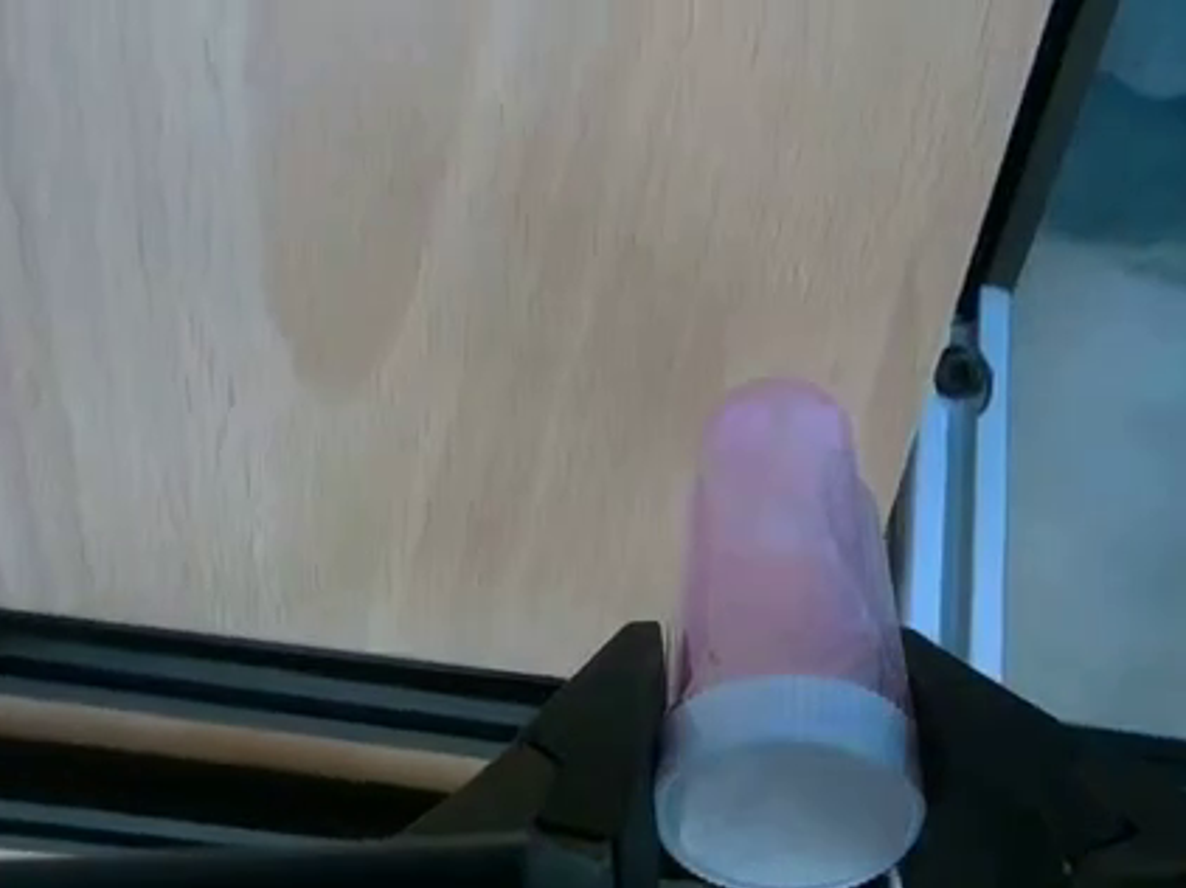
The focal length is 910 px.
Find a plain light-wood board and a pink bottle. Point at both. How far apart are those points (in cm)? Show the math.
Plain light-wood board: pixel (290, 290), depth ≈ 13.6 cm
Pink bottle: pixel (788, 802), depth ≈ 8.1 cm
Gap in the image plane ≈ 9.1 cm
Depth gap = 13.6 - 8.1 = 5.5 cm
Distance = sqrt(gap in the image plane^2 + depth gap^2) = sqrt(9.1^2 + 5.5^2) = 10.6 cm
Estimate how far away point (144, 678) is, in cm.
17.8
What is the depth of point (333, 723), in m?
0.185
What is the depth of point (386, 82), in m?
0.121
